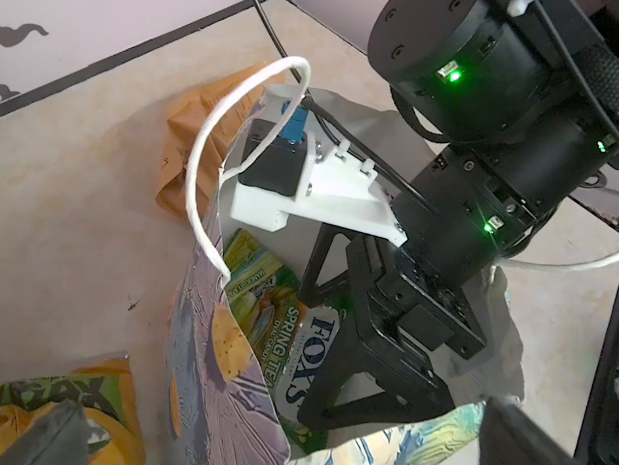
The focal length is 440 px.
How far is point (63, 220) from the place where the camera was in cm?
45.8

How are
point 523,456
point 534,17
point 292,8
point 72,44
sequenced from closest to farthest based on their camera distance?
point 523,456, point 534,17, point 72,44, point 292,8

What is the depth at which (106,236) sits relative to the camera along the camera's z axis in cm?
46.3

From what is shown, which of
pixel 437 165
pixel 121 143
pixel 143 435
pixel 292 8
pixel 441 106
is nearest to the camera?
pixel 441 106

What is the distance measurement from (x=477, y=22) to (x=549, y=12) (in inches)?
1.05

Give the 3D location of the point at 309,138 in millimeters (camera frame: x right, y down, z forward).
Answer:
(0, -46, 223)

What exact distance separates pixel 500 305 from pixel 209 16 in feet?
2.308

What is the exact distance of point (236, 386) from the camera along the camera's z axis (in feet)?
0.631

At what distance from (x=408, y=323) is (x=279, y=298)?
0.213 meters

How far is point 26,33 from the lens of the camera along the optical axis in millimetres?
514

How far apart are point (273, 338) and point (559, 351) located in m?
0.350

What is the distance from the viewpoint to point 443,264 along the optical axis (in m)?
0.232

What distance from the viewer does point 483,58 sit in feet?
0.548

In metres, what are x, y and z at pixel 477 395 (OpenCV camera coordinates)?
(0.079, 0.071, 0.225)

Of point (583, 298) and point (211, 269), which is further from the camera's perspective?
point (583, 298)

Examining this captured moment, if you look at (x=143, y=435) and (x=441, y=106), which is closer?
(x=441, y=106)

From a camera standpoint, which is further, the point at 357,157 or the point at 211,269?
the point at 357,157

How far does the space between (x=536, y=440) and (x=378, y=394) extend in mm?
162

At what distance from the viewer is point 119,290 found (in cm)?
44.0

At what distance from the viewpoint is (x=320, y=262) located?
0.319 m

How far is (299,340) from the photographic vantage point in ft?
1.358

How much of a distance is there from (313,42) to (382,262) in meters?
0.628

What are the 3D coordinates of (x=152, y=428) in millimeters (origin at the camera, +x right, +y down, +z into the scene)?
(-136, 156, 391)
